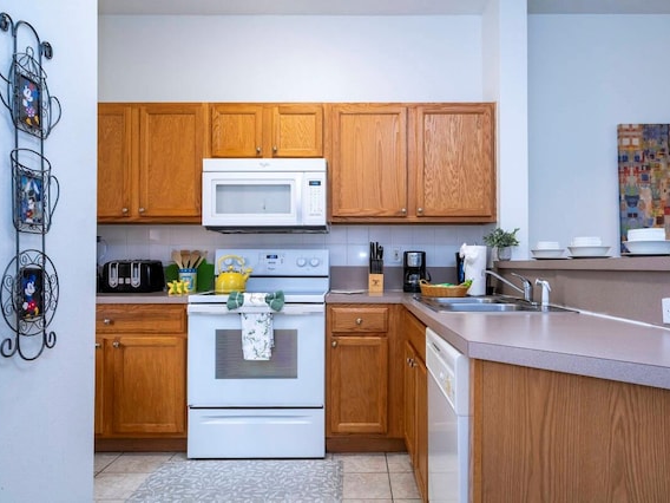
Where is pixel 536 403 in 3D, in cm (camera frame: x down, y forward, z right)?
(34, 96, 45)

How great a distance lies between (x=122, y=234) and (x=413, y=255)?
78.1 inches

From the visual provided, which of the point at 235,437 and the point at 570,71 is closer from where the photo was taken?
the point at 235,437

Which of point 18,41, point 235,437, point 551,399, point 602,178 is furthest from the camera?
point 602,178

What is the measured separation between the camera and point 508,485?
0.97 m

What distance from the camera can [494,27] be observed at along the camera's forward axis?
268 centimetres

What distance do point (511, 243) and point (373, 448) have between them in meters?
1.40

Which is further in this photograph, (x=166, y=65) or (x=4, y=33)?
(x=166, y=65)

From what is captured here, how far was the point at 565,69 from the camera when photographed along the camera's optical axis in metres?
2.93

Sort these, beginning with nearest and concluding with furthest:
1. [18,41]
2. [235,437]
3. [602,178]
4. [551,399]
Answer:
[551,399]
[18,41]
[235,437]
[602,178]

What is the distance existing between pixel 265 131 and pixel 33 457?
2.02 metres

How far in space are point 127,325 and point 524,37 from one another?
9.32ft

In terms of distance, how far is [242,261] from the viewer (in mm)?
2804

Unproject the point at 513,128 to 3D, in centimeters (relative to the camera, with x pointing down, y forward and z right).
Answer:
(-75, 259, 108)

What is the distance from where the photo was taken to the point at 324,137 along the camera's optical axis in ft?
8.78

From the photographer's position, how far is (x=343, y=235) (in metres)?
2.98

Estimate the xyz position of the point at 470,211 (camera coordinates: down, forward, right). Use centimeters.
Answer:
(-24, 263, 83)

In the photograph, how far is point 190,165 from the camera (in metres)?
2.69

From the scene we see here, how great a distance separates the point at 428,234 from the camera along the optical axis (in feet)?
9.67

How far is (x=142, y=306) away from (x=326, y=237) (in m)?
1.21

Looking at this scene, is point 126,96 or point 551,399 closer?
point 551,399

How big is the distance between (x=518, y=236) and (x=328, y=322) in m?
1.26

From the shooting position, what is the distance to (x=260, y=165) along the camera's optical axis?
257 centimetres
